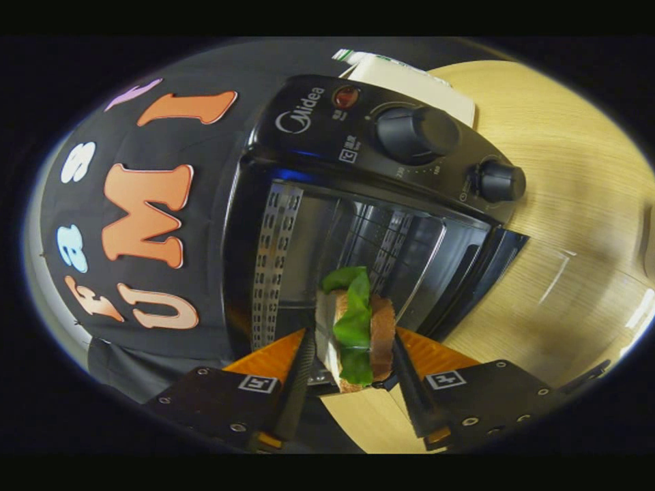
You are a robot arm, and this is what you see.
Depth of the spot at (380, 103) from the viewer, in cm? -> 7.9 cm
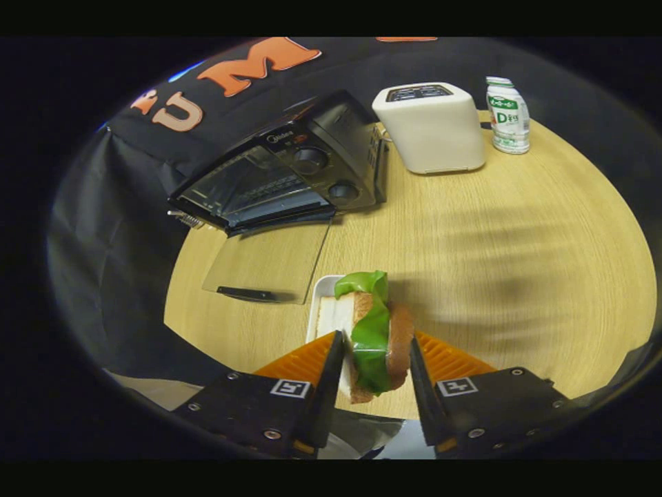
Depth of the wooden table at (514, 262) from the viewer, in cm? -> 17.6 cm
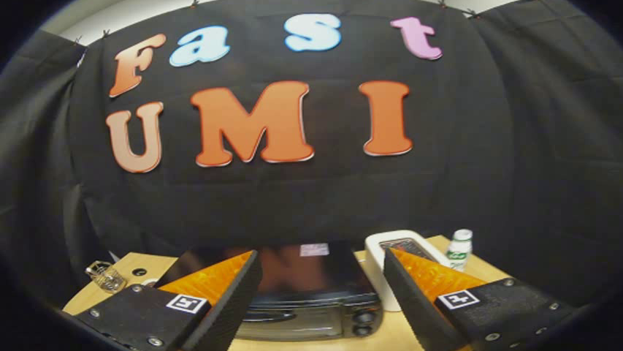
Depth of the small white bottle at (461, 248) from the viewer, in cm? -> 40.8 cm
